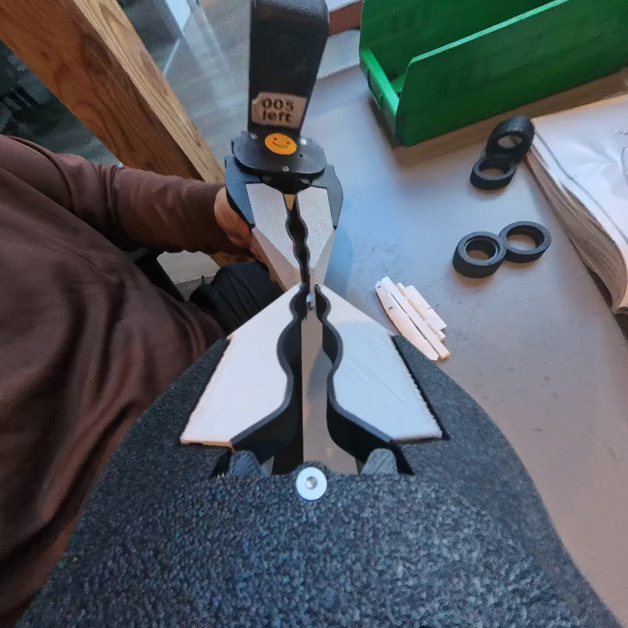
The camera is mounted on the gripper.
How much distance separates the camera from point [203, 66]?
About 260.7 centimetres from the camera.
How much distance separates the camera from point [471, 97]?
About 32.6 centimetres from the camera.
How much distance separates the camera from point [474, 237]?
About 26.7 centimetres from the camera.
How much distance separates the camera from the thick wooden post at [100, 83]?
About 56.9 centimetres from the camera.
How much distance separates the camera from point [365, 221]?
About 33.9 centimetres from the camera.
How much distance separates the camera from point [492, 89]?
About 32.2 centimetres from the camera.
